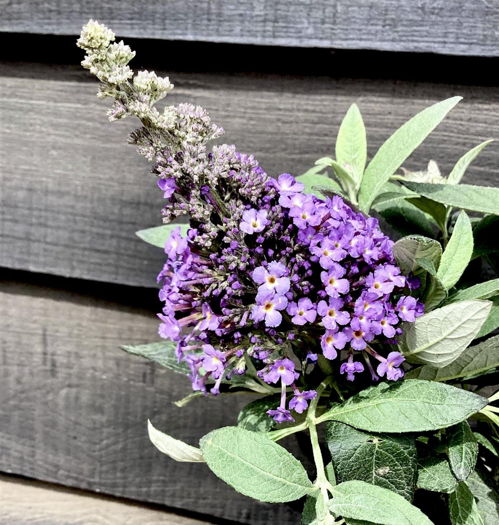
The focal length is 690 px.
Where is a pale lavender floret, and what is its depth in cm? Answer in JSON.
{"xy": [270, 280], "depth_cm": 18.7}
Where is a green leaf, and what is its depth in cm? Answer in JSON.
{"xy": [406, 408], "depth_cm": 19.0}
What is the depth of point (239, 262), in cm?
19.1
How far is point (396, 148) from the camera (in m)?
0.216
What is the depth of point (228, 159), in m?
0.192
